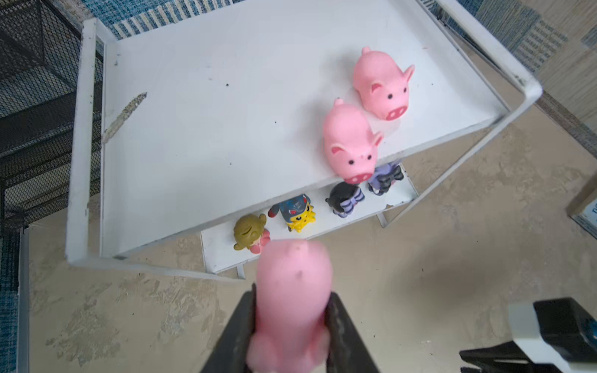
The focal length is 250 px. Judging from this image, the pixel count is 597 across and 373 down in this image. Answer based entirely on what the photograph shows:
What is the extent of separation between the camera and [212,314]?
0.461 meters

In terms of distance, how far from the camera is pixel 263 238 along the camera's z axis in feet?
1.054

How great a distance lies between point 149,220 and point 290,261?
0.425 feet

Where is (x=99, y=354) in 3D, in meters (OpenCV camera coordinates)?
(-0.348, 0.273, 0.453)

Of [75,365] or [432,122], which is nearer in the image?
[432,122]

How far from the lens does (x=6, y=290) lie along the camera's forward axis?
526 millimetres

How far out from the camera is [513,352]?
0.868 ft

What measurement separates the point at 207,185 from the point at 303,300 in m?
0.119

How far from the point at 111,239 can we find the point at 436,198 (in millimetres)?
516

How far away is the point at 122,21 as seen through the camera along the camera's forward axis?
0.381 metres

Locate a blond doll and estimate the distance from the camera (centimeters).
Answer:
[249,232], 28.4 centimeters

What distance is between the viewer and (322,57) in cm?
20.4

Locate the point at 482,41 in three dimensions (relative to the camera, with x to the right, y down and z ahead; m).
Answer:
(0.125, -0.093, 0.166)

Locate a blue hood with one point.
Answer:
(296, 209)

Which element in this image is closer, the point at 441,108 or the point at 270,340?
the point at 270,340

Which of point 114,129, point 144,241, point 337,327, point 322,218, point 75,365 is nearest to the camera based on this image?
point 337,327

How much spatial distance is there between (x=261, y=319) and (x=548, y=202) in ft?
2.043

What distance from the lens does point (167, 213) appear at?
6.57 inches

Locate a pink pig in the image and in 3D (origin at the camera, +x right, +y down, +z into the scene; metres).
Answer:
(292, 308), at (-0.002, 0.033, 0.077)

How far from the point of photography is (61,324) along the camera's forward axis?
1.553ft
